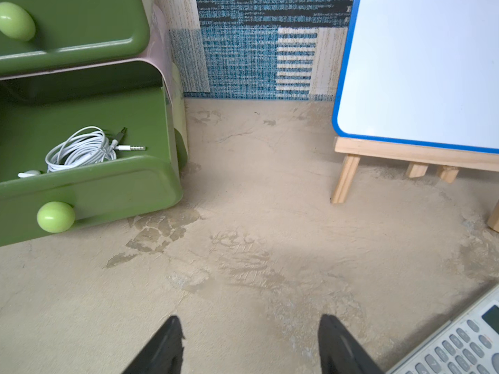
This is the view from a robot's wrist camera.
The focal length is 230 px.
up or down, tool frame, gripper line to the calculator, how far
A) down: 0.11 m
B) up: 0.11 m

A

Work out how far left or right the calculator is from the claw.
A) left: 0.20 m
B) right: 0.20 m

B

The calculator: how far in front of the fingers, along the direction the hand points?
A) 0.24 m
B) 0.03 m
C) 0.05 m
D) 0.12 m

C

